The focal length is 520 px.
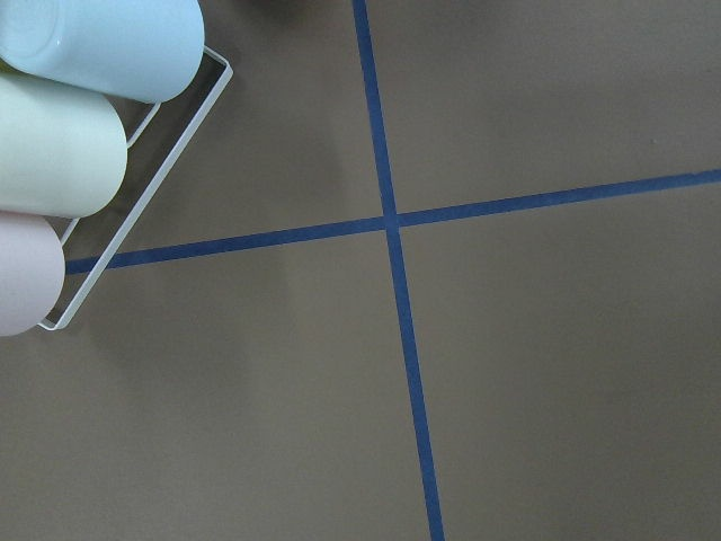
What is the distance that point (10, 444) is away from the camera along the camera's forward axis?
380mm

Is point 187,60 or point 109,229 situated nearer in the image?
point 187,60

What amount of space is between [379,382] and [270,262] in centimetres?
12.0

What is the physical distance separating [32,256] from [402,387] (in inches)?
9.94

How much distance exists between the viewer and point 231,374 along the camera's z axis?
38.6 centimetres

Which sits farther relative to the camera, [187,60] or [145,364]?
[145,364]

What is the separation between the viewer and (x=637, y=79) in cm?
39.7

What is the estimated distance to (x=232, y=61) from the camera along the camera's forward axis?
386mm

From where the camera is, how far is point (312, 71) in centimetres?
38.8

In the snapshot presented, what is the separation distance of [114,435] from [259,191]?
20.8 cm

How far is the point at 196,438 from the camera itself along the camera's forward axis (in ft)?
1.261

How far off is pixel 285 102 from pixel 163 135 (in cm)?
9.2

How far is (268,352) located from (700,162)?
35.7cm

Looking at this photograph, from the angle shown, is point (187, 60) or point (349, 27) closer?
point (187, 60)

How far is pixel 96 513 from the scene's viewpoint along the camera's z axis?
382 millimetres

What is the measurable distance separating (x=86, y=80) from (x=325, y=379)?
9.56 inches

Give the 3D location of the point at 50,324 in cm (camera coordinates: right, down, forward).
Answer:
(-22.2, 3.6, 37.4)

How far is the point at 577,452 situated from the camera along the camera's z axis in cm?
39.4

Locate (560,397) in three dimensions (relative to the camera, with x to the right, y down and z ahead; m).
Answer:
(0.150, 0.093, 0.394)

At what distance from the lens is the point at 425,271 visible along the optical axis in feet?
1.283

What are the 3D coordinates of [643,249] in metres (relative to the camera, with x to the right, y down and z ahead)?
(0.214, -0.018, 0.397)
